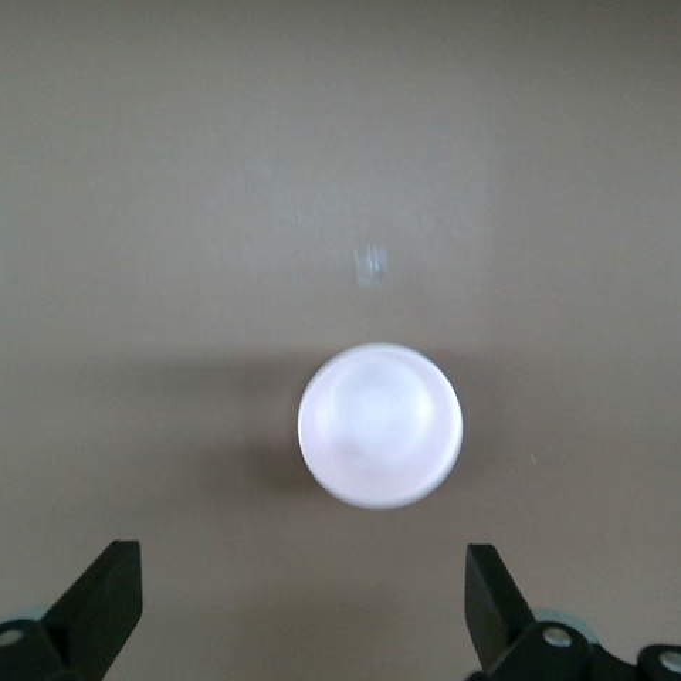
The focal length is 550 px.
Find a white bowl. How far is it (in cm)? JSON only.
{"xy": [379, 412], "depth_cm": 44.7}
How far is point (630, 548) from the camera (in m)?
0.478
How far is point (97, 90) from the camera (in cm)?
40.7
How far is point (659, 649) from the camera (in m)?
0.100
